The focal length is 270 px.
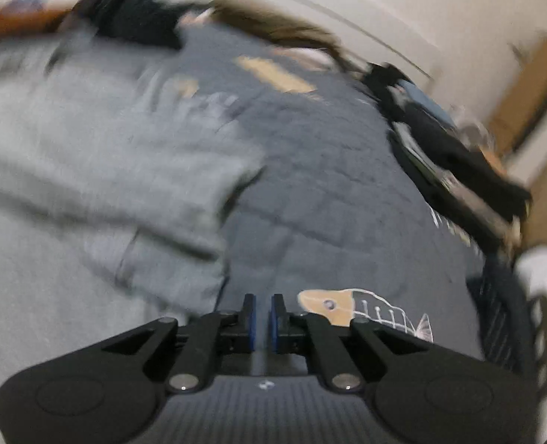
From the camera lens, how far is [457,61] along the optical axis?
124.1 centimetres

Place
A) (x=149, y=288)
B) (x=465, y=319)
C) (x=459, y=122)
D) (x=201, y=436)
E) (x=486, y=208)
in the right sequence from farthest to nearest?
(x=459, y=122) > (x=486, y=208) > (x=465, y=319) > (x=149, y=288) > (x=201, y=436)

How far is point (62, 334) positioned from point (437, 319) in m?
0.312

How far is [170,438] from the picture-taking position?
0.037m

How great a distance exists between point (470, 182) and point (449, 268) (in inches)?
7.37

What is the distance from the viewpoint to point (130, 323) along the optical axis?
127 millimetres

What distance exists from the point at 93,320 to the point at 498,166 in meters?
1.676

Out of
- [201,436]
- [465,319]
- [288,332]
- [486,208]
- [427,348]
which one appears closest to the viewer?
[201,436]

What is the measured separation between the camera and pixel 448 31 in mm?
1148

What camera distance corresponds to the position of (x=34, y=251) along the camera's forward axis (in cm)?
13.0

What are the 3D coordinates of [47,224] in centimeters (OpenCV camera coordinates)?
(-15.6, -0.1, 14.5)

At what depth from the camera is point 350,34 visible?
1.267 meters

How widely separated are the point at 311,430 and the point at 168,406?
0.098ft

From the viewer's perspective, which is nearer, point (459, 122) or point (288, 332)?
point (288, 332)

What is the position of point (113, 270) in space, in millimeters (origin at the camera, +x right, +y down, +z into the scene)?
(-95, 28, 145)

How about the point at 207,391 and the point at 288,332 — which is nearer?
the point at 207,391

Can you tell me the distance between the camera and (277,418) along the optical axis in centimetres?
4.5

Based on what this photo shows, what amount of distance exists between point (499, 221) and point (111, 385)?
60.9cm

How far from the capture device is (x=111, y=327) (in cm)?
12.3

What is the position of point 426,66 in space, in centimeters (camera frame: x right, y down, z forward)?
(92.7, -95.2, 129.7)

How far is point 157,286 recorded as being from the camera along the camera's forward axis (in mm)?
150

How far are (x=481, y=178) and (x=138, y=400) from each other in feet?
1.794

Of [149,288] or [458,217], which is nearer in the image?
[149,288]
